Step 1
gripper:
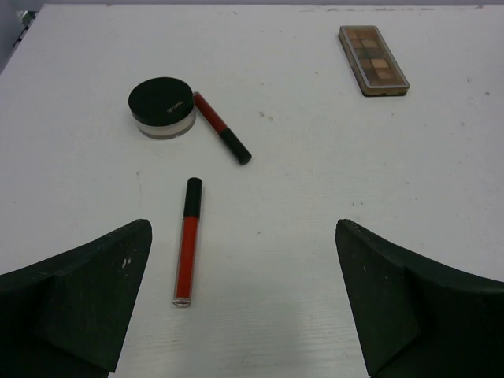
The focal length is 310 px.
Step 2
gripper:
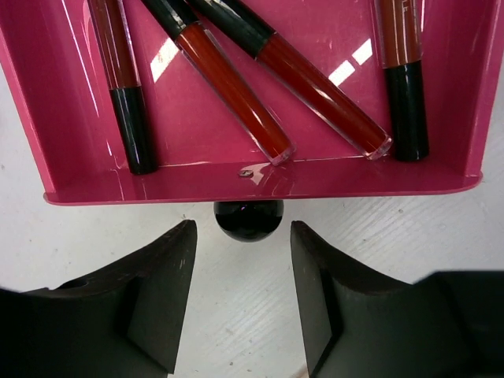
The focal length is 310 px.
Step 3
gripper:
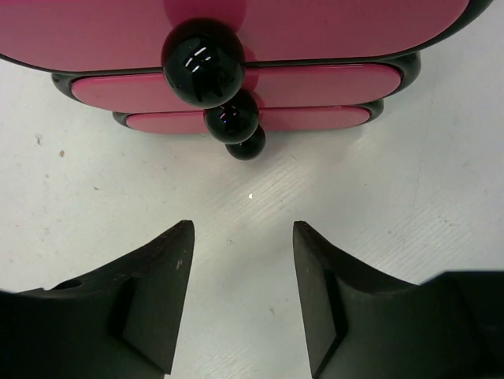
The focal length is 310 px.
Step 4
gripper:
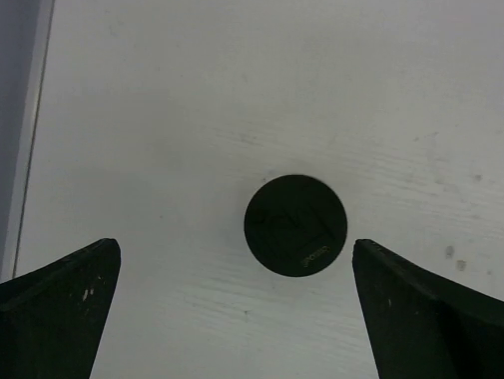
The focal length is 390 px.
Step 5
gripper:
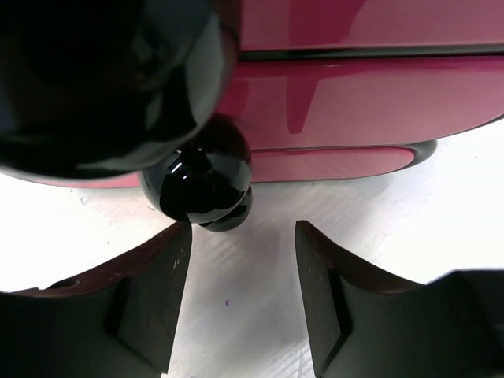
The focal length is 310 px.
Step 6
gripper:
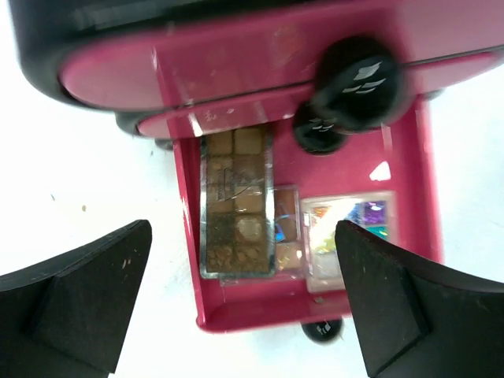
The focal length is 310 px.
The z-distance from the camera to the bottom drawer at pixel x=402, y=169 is 229 millimeters.
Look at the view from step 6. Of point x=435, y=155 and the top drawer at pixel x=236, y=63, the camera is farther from point x=435, y=155.
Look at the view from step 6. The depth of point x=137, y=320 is 244 millimeters.
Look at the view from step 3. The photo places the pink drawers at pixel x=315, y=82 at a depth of 154 millimeters.
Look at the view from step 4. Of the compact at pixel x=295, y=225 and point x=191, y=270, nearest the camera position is the compact at pixel x=295, y=225.
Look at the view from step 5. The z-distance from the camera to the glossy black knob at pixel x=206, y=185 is 83 millimeters.
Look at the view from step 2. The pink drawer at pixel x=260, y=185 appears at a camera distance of 115 millimeters.
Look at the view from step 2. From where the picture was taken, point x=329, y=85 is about 119 millimeters away.
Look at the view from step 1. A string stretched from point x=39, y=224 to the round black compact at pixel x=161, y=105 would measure 144 millimeters.
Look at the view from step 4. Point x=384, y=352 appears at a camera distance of 114 millimeters.
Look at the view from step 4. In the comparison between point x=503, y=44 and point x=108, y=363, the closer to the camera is point x=503, y=44.
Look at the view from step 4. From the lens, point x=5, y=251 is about 286 millimeters away.
